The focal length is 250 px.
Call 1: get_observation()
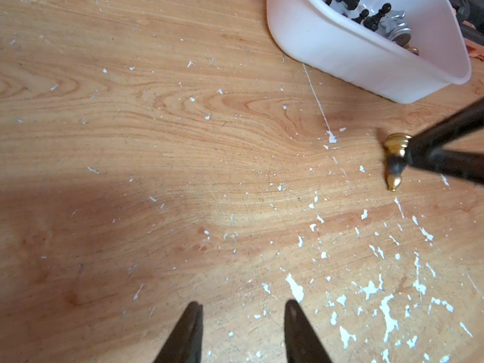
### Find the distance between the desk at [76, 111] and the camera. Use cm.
16.0cm

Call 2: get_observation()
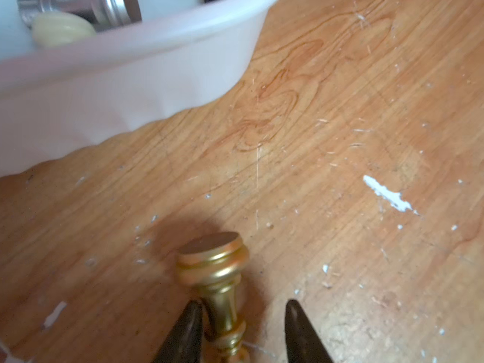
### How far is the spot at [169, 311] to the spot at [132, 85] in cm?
8.4cm

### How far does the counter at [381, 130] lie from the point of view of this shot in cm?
13.7cm

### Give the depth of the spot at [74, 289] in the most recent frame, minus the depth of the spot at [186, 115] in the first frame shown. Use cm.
-8.9cm

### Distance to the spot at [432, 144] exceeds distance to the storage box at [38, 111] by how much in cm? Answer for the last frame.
7.1cm

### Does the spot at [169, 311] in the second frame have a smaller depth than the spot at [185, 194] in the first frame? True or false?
True

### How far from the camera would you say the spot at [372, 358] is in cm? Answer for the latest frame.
11.2cm

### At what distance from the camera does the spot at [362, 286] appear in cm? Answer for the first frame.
21.4cm

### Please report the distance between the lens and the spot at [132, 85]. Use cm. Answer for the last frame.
7.6cm

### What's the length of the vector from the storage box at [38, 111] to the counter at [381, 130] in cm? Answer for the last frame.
15.2cm

